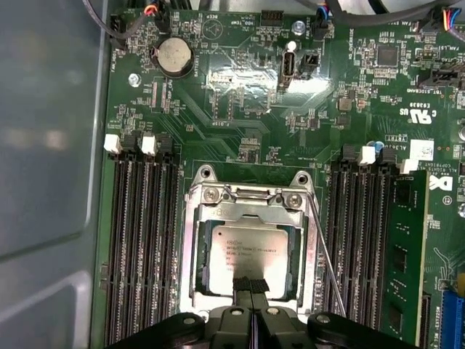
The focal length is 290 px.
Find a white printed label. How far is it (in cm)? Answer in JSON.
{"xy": [422, 149], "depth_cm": 16.2}
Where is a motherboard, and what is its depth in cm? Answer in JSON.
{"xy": [251, 120], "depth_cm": 16.7}
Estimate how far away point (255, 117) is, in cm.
16.7
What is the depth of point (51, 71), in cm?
12.6
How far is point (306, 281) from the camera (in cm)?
16.2
